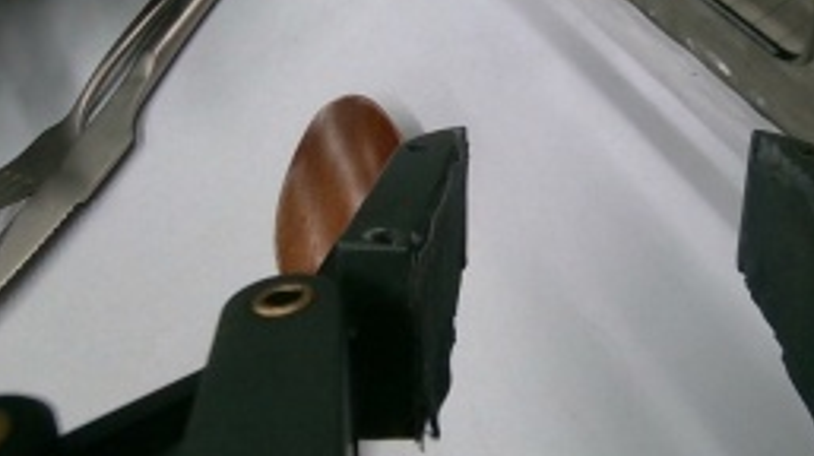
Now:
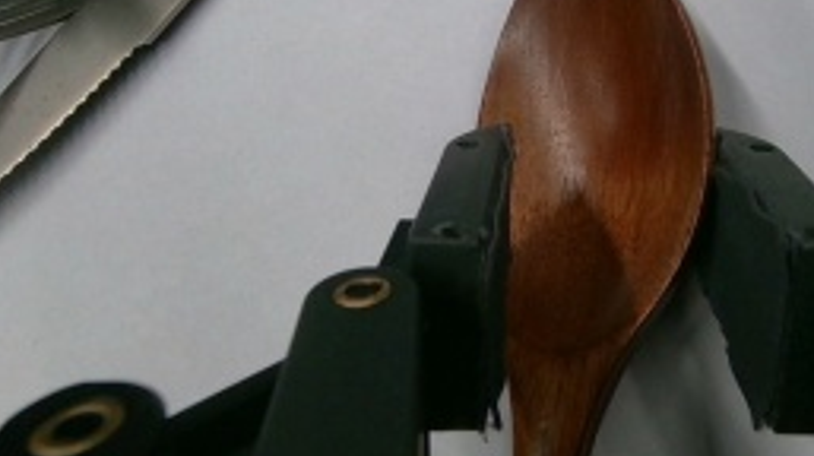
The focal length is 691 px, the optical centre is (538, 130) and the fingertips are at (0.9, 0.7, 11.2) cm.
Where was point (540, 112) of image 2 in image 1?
[308, 231]
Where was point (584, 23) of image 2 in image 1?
[345, 159]
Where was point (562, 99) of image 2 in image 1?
[323, 219]
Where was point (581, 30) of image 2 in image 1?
[342, 164]
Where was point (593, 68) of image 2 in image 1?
[354, 192]
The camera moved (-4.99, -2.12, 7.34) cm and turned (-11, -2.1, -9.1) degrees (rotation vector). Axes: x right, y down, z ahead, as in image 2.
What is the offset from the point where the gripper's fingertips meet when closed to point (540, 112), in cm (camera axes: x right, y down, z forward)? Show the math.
Match in image 1: (308, 231)
Lens distortion: small
Without the rotation = (308, 231) rotated by (11, 2.1, 9.1) degrees = (334, 63)
Disparity in x = 334 - 540 = -206 px
Pixels from centre = 334 - 538 = -204 px
Depth = (focal length × move right - pixels from centre × move ahead) / disparity = (691 × (-4.99) - (-204) × 7.34) / (-206) = (-3448.09 - (-1497.36)) / (-206) = -1950.73 / (-206) = 9.5 cm
Right of the camera = (x - centre x) × depth / focal length = (540 - 538) × 9.5 / 691 = 0.0 cm
Down from the camera = (y - centre y) × depth / focal length = (112 - 130) × 9.5 / 691 = -0.2 cm
From the fingertips = (right, down, depth) - fingertips = (0.0, -0.2, 9.5) - (0.9, 0.7, 11.2) = (-0.9, -0.9, -1.7) cm
Between the fingers? maybe
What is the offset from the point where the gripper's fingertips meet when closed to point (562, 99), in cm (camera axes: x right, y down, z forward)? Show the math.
Match in image 1: (323, 219)
Lens distortion: small
Without the rotation = (323, 219) rotated by (11, 2.1, 9.1) degrees = (350, 53)
Disparity in x = 350 - 562 = -212 px
Pixels from centre = 350 - 538 = -188 px
Depth = (focal length × move right - pixels from centre × move ahead) / disparity = (691 × (-4.99) - (-188) × 7.34) / (-212) = (-3448.09 - (-1379.92)) / (-212) = -2068.17 / (-212) = 9.8 cm
Right of the camera = (x - centre x) × depth / focal length = (562 - 538) × 9.8 / 691 = 0.3 cm
Down from the camera = (y - centre y) × depth / focal length = (99 - 130) × 9.8 / 691 = -0.4 cm
From the fingertips = (right, down, depth) - fingertips = (0.3, -0.4, 9.8) - (0.9, 0.7, 11.2) = (-0.6, -1.1, -1.4) cm
Between the fingers? maybe
